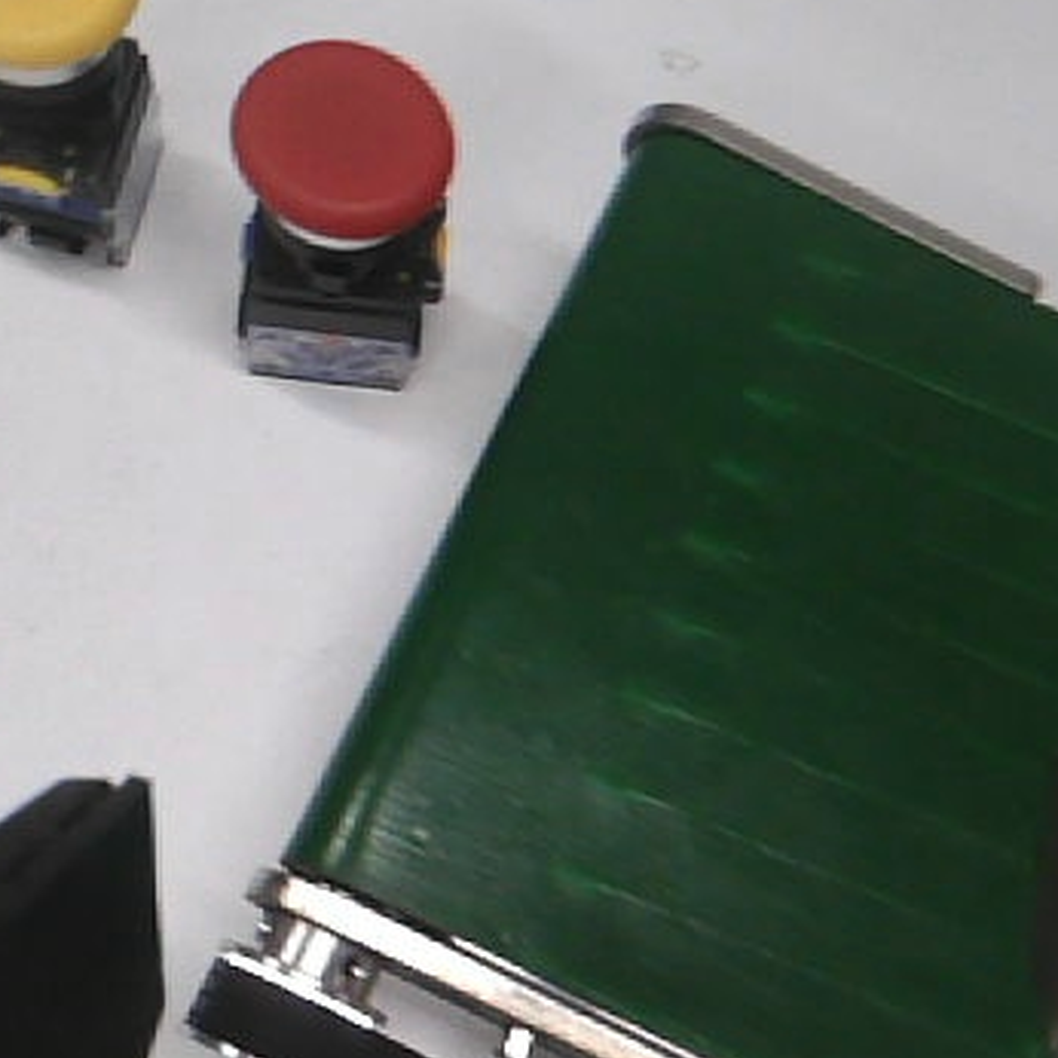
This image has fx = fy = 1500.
> Width of the red button please. Use centimetres.
Roughly 3.9 centimetres
> Report the depth value at the red button. Use centimetres.
Roughly 26.1 centimetres
> what is distance of the green conveyor belt to the camera
Use centimetres.
Roughly 25.9 centimetres
